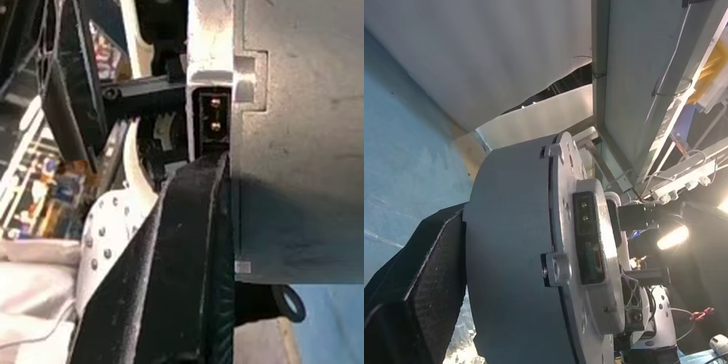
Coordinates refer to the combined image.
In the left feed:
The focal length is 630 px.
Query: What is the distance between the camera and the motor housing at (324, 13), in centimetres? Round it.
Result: around 8 cm
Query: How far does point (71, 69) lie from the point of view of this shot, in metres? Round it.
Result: around 0.14 m
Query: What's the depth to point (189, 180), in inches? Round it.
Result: around 3 in
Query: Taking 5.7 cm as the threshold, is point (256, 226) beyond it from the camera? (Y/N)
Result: Y
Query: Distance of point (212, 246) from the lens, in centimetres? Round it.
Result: around 7 cm
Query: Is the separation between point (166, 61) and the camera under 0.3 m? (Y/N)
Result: Y
